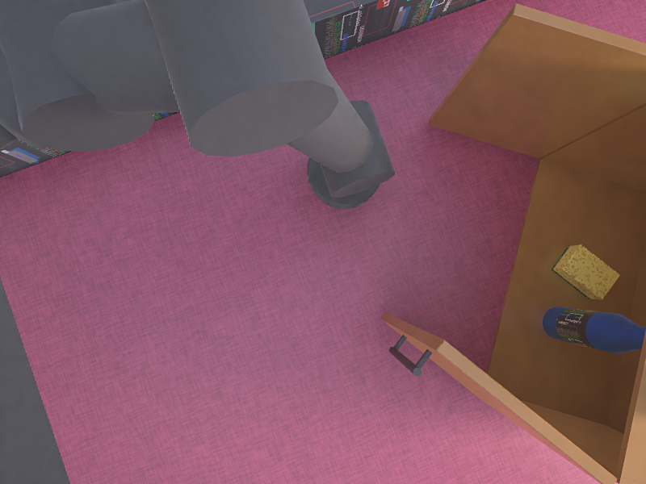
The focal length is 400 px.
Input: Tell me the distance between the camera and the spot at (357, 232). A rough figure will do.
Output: 747 mm.
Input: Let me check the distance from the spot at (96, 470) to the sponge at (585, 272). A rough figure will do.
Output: 925 mm.
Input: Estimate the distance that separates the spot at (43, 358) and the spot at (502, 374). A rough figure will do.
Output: 822 mm.
